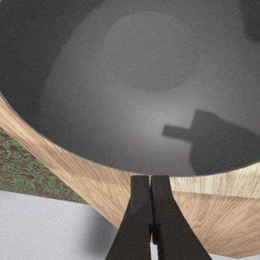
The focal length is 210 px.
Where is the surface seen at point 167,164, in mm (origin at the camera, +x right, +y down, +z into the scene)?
(37, 34, 213)

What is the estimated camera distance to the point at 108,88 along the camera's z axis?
20.6 centimetres

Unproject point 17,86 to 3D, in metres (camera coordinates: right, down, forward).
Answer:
(-0.081, -0.031, 0.153)

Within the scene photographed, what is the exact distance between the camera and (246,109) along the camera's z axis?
0.16 metres

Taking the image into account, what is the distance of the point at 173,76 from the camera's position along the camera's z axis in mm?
183

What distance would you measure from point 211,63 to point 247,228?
2.026ft

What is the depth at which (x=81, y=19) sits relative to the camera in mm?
147

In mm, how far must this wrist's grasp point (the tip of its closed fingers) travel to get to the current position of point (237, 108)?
104

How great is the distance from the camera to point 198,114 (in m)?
0.20

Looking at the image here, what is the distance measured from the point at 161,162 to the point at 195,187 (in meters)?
0.23

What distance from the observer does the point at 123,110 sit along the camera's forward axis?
219 mm

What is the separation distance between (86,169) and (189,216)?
1.192ft

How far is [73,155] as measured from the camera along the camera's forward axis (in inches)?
15.40

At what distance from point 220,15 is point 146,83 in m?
0.08

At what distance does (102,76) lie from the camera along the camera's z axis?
0.20 m

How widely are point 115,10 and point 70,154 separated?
290 mm

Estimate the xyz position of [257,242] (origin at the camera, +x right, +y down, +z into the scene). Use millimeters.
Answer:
(452, 400, 763)

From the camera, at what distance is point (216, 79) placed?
171mm

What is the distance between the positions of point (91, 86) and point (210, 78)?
0.10 meters
